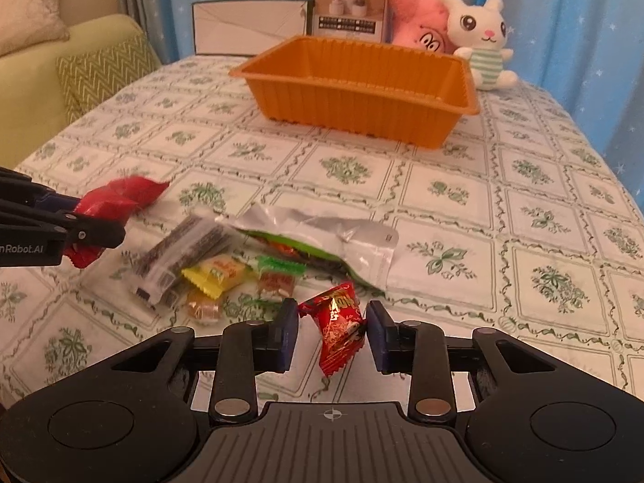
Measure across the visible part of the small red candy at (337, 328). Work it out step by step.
Physical size ≈ 3.1 cm
Edges: (323, 292), (350, 360)
Apparent size = √((350 − 323)² + (360 − 292)²) = 73 px
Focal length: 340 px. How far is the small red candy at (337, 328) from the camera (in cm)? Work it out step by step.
Depth = focal length × physical size / apparent size = 340 × 3.1 / 73 = 14.4 cm
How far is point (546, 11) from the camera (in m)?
0.532
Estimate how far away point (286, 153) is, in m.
0.342
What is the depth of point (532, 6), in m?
0.541
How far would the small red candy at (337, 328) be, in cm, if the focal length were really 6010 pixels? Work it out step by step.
Depth = focal length × physical size / apparent size = 6010 × 3.1 / 73 = 255.2 cm
